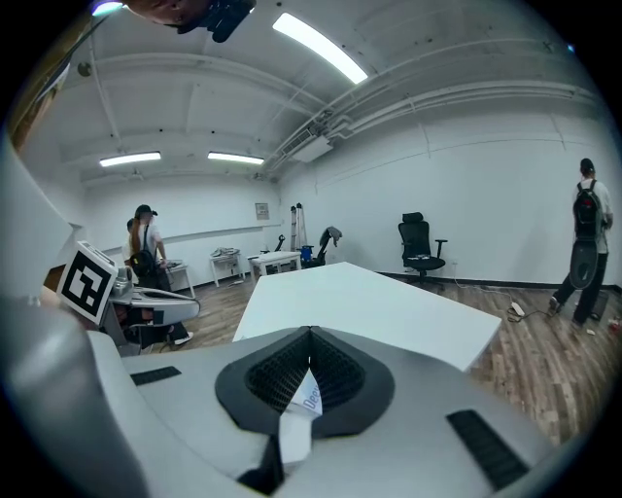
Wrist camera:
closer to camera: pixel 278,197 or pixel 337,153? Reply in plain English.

That would be pixel 337,153.

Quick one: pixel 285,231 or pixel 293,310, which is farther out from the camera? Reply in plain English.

The more distant is pixel 285,231.

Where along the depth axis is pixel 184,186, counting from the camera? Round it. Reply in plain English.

Close to 2.9 m.

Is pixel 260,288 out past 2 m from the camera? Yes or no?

No.

